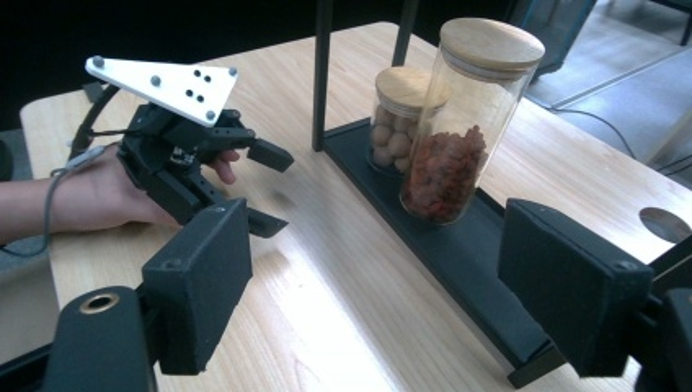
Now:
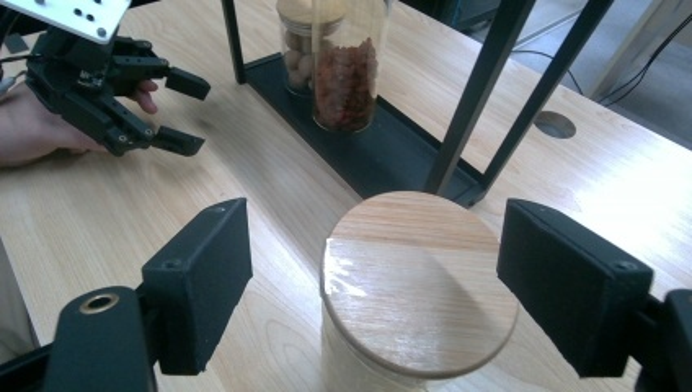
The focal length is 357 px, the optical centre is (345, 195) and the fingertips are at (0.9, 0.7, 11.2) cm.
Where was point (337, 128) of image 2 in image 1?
[428, 217]
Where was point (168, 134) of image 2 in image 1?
[253, 217]
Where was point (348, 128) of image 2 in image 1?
[442, 219]
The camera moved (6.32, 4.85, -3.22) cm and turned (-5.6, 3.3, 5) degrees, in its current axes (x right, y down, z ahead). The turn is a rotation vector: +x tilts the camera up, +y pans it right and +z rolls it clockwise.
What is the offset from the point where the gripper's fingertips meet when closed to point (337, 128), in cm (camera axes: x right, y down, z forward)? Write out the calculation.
In image 1: (428, 217)
Lens distortion: small
With the camera's turn undone = (428, 217) rotated by (5.6, -3.3, -5) degrees = (407, 176)
Shift in x = 407 − 337 = 70 px
Pixels from centre = 407 − 345 = 62 px
Depth = (focal length × move right − pixels from centre × move ahead) / shift = (357 × 6.32 − 62 × (-3.22)) / 70 = (2256.24 − (-199.64)) / 70 = 2455.88 / 70 = 35.1 cm
Right of the camera ≈ -0.9 cm
Down from the camera ≈ -6.7 cm
From the fingertips = (right, down, depth) − fingertips = (-0.9, -6.7, 35.1) − (0.9, 0.7, 11.2) = (-1.8, -7.4, 23.9) cm
Would closing now pinch that exact spot? no
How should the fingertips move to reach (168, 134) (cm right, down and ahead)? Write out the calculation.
In image 1: (253, 217)
Lens distortion: small
With the camera's turn undone = (253, 217) rotated by (5.6, -3.3, -5) degrees = (232, 191)
Shift in x = 232 − 168 = 64 px
Pixels from centre = 232 − 345 = -113 px
Depth = (focal length × move right − pixels from centre × move ahead) / shift = (357 × 6.32 − (-113) × (-3.22)) / 64 = (2256.24 − 363.86) / 64 = 1892.38 / 64 = 29.6 cm
Right of the camera = (x − centre x) × depth / focal length = (168 − 345) × 29.6 / 357 = -14.7 cm
Down from the camera = (y − centre y) × depth / focal length = (134 − 195) × 29.6 / 357 = -5.1 cm
From the fingertips = (right, down, depth) − fingertips = (-14.7, -5.1, 29.6) − (0.9, 0.7, 11.2) = (-15.6, -5.8, 18.4) cm
Would closing now pinch that exact spot? no
